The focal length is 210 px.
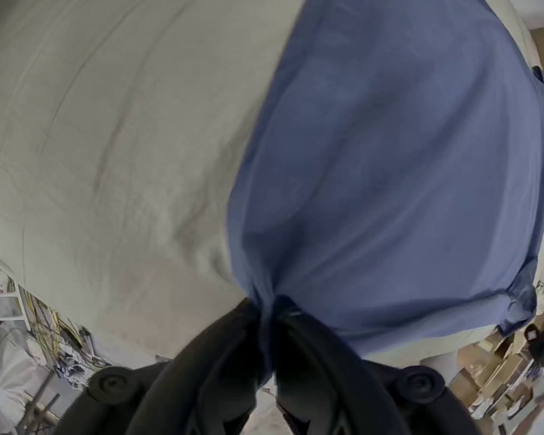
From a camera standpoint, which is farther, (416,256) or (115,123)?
(416,256)

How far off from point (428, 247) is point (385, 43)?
0.137 m

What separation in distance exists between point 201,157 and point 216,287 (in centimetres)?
6.8

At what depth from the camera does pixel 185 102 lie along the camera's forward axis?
84 mm

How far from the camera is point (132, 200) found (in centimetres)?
9.0

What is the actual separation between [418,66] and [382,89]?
0.129 feet

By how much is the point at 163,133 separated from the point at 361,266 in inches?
5.11

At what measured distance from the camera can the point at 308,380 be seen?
63 mm

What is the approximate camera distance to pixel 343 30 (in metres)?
0.085

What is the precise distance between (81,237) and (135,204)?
45 mm

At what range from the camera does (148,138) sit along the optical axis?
0.085 m

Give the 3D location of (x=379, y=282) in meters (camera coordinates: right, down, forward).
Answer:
(0.071, 0.043, 0.125)

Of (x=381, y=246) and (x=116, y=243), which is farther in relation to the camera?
(x=381, y=246)

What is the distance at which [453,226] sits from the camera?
123 millimetres

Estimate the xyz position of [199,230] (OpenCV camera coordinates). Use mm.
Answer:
(-36, 7, 101)

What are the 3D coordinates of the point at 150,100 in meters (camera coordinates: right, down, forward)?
(-0.059, -0.056, 0.081)

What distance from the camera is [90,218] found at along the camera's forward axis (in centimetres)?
8.8

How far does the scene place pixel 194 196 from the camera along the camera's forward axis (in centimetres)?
9.6

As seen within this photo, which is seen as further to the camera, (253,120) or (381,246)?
(381,246)

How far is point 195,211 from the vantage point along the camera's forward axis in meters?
0.098
